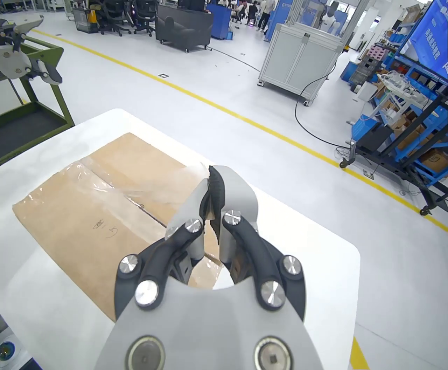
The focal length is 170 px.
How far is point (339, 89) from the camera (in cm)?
384.9
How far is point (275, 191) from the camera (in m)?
1.395
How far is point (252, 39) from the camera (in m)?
5.372
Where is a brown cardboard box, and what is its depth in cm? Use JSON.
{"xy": [88, 216], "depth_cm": 24.5}
